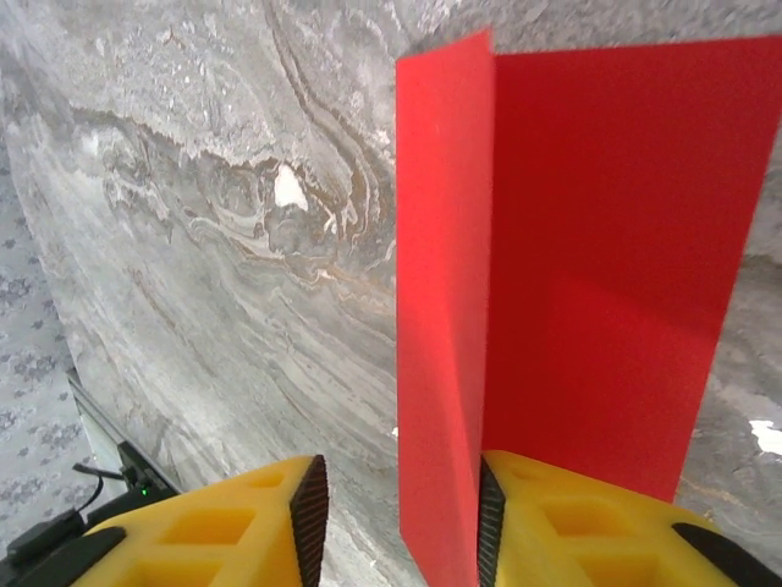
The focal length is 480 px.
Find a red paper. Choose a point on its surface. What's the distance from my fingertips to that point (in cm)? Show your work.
Where the fingertips would meet: at (398, 474), depth ≈ 9.3 cm
Red paper: at (631, 149), depth ≈ 10.1 cm
Ahead = object depth - fingertip depth = 10.1 - 9.3 = 0.8 cm
Right of the fingertips ≈ 5.0 cm
Down from the fingertips ≈ -6.6 cm
Straight-line distance = √(ahead² + right² + down²) = √(0.8² + 5.0² + (-6.6)²) = 8.3 cm
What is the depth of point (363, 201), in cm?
16.7
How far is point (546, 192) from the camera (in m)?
0.114
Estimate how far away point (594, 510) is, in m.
0.071
